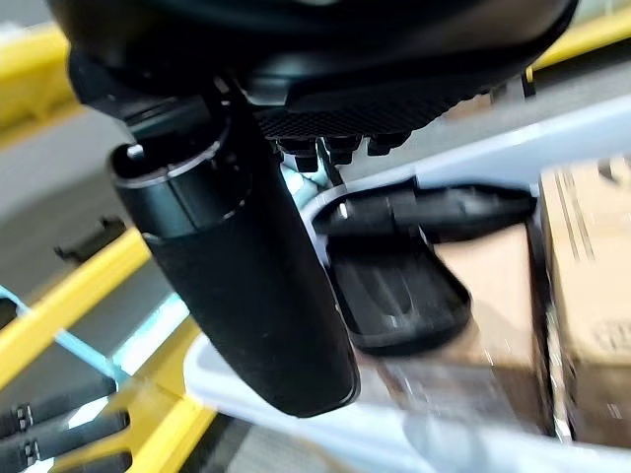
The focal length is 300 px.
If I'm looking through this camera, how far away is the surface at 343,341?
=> About 3.2 inches.
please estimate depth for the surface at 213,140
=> About 2.0 inches.
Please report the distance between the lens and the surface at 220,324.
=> About 2.5 inches.
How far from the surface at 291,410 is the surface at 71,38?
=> About 3.5 inches.
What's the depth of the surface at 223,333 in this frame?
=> About 2.6 inches.
